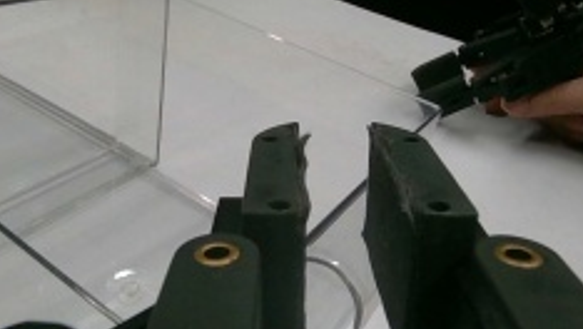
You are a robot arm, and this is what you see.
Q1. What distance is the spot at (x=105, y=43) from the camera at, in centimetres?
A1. 27.2 centimetres, roughly.

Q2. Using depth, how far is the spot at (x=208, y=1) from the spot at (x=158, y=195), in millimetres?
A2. Best guess: 359 millimetres.

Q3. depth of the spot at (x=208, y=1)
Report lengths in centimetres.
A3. 58.9 centimetres.

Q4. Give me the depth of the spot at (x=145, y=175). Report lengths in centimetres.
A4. Estimated at 30.3 centimetres.

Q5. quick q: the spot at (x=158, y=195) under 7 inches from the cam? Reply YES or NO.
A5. NO

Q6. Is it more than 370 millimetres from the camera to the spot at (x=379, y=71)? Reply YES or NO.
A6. YES

